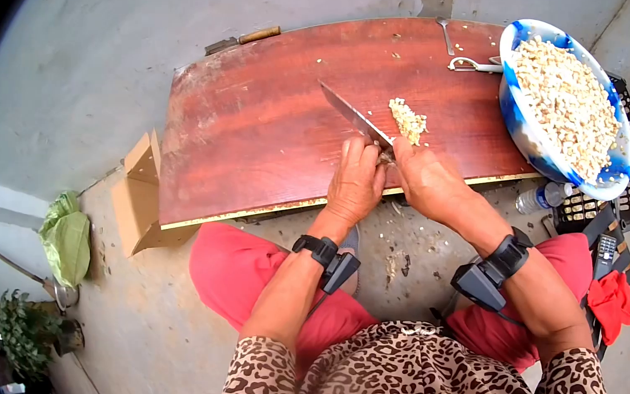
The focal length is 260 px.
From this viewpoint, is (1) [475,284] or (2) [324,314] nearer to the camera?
(1) [475,284]

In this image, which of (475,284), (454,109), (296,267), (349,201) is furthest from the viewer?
(454,109)

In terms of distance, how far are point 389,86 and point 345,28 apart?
18.7 cm

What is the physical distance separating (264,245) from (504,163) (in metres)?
0.435

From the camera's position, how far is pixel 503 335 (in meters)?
0.252

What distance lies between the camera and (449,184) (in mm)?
255

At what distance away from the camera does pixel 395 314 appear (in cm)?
59.9

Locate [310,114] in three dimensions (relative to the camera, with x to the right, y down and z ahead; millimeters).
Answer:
(-11, -150, 449)

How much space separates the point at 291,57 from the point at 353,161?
11.51 inches

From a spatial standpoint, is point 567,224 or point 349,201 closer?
point 349,201

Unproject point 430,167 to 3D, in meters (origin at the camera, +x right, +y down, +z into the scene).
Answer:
(0.129, -0.035, 0.266)

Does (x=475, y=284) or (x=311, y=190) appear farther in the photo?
(x=311, y=190)

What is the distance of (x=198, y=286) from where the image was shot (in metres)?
0.316

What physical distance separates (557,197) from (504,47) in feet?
1.412

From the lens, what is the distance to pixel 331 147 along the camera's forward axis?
1.417 feet

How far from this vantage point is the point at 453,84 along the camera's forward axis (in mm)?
412

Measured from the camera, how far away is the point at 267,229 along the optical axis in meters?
0.736

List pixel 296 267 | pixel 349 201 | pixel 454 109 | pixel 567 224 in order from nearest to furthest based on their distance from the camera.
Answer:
1. pixel 296 267
2. pixel 349 201
3. pixel 454 109
4. pixel 567 224

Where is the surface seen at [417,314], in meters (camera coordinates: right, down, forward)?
(0.266, 0.308, 0.584)

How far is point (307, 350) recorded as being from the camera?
1.102 ft

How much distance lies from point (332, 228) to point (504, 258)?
22.9cm

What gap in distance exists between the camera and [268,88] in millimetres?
478

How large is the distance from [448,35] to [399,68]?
0.167 m
